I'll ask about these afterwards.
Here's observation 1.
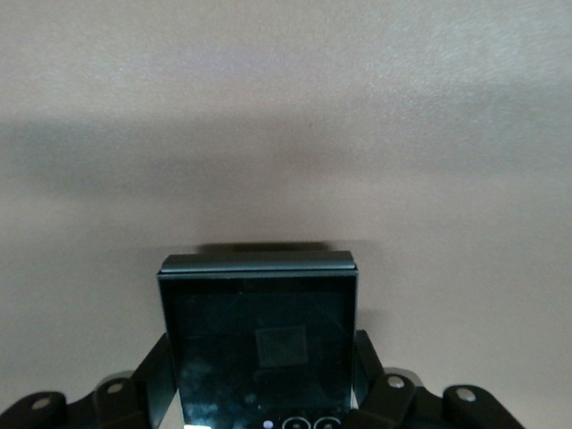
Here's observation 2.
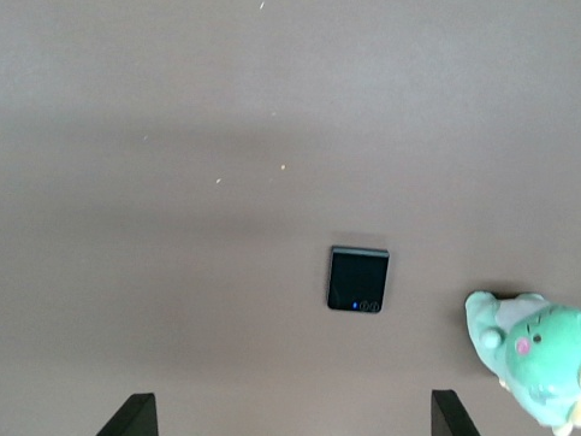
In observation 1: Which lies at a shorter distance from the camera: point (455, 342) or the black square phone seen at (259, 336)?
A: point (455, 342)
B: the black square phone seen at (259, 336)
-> B: the black square phone seen at (259, 336)
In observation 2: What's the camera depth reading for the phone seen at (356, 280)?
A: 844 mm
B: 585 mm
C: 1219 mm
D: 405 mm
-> B: 585 mm
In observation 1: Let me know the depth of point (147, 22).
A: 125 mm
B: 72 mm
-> A: 125 mm
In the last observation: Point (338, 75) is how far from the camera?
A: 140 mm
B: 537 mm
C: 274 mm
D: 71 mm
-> B: 537 mm
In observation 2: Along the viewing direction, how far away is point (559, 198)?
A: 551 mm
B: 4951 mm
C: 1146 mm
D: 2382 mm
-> A: 551 mm
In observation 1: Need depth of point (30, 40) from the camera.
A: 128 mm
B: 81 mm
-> A: 128 mm
